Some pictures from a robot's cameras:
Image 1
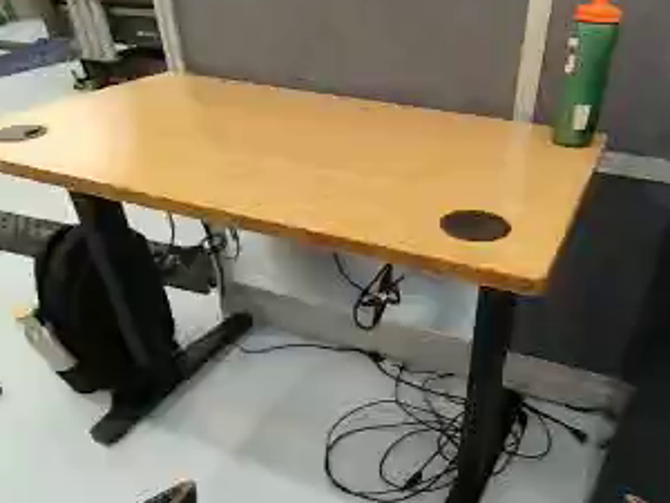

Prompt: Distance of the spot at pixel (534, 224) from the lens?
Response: The spot at pixel (534, 224) sits about 720 mm away.

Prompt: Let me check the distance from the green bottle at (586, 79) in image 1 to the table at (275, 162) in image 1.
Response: Somewhere around 524 mm.

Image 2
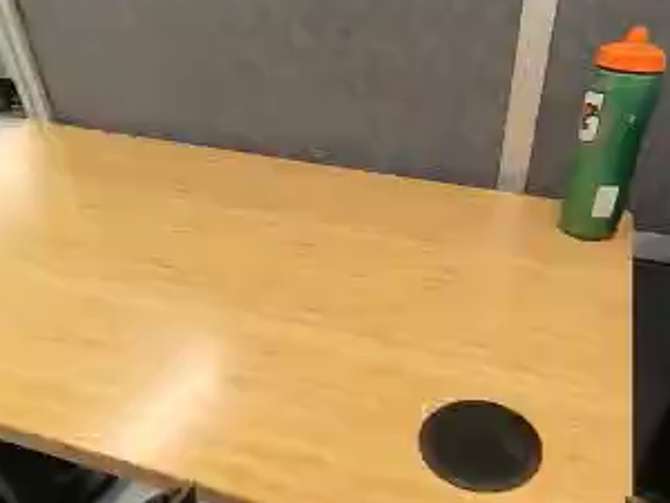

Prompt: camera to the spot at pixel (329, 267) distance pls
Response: Estimated at 632 mm.

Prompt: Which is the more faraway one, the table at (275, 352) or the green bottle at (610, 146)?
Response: The green bottle is the farther one.

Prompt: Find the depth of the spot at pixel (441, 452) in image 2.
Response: Around 370 mm.

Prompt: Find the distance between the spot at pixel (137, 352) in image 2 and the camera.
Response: It's roughly 507 mm from the lens.

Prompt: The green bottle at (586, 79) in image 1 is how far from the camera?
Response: About 912 mm.

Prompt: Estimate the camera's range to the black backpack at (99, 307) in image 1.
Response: Maybe 1339 mm.

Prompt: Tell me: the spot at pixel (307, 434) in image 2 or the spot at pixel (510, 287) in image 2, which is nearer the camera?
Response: The spot at pixel (307, 434) in image 2 is closest.

